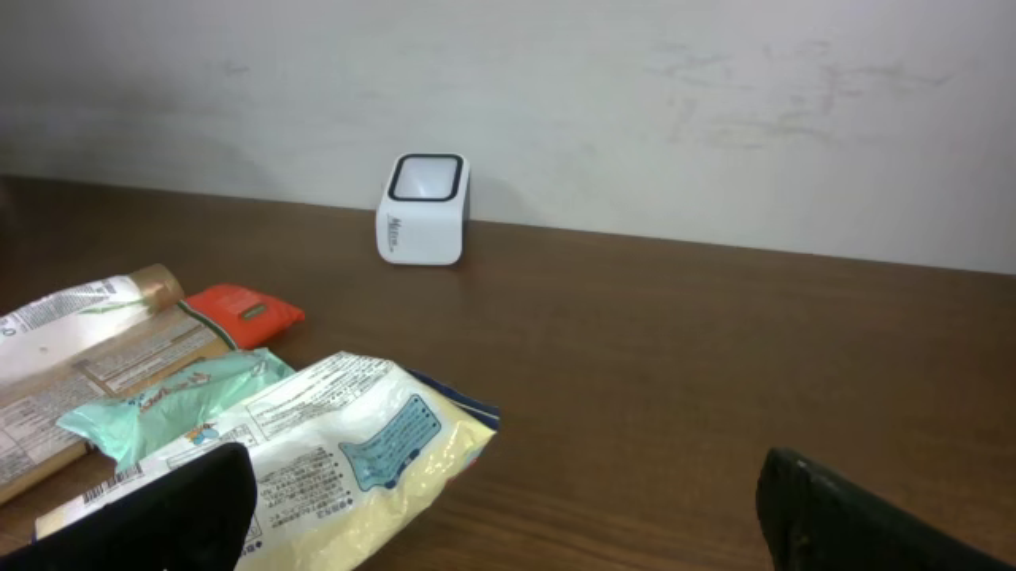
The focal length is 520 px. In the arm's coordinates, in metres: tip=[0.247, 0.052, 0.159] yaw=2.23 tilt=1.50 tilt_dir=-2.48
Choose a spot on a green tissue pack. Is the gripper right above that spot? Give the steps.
Green tissue pack: at (129, 425)
Going straight down, the gripper lands: below the picture
Gap right in the picture ≈ -0.213 m
Gap up in the picture ≈ 0.146 m
Picture right, in the arm's axes = (cos(yaw), sin(yaw)) = (cos(2.23), sin(2.23)) = (-0.612, 0.790)
Picture up, in the arm's axes = (-sin(yaw), cos(yaw)) = (-0.790, -0.612)
Move = gap right × picture right + gap up × picture up = -0.213 × (-0.612, 0.790) + 0.146 × (-0.790, -0.612) = (0.015, -0.258) m
Target = tip + move = (0.247, 0.052) + (0.015, -0.258) = (0.262, -0.206) m
Distance to move = √(0.015² + (-0.258)²) = 0.258 m
Lined up (within 0.02 m)? 0.258 ≥ 0.02, so no
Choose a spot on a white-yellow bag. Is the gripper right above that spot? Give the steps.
White-yellow bag: at (357, 435)
Going straight down, the gripper lands: below the picture
Gap right in the picture ≈ -0.085 m
Gap up in the picture ≈ 0.150 m
Picture right, in the arm's axes = (cos(yaw), sin(yaw)) = (cos(2.23), sin(2.23)) = (-0.612, 0.790)
Picture up, in the arm's axes = (-sin(yaw), cos(yaw)) = (-0.790, -0.612)
Move = gap right × picture right + gap up × picture up = -0.085 × (-0.612, 0.790) + 0.150 × (-0.790, -0.612) = (-0.066, -0.159) m
Target = tip + move = (0.247, 0.052) + (-0.066, -0.159) = (0.181, -0.107) m
Distance to move = √((-0.066)² + (-0.159)²) = 0.172 m
Lined up (within 0.02 m)? 0.172 ≥ 0.02, so no
